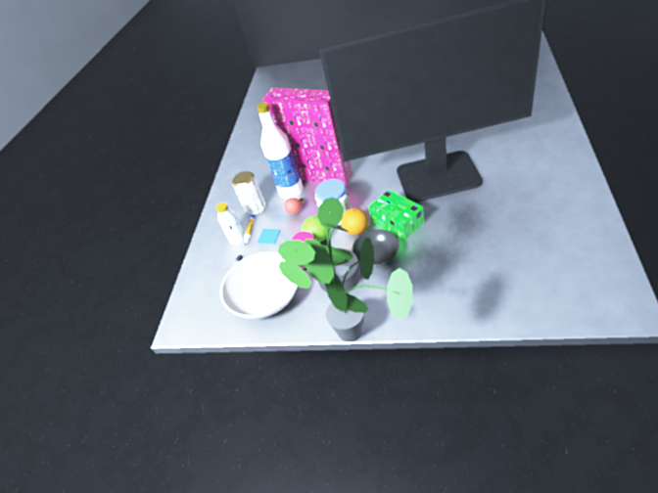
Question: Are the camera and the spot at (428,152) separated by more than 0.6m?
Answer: yes

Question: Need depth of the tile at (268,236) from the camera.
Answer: about 1.39m

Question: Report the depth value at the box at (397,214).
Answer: about 1.27m

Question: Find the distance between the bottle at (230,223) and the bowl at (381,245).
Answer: about 0.42m

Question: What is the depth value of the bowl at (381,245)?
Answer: about 1.28m

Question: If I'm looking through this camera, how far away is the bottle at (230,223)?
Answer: about 1.34m

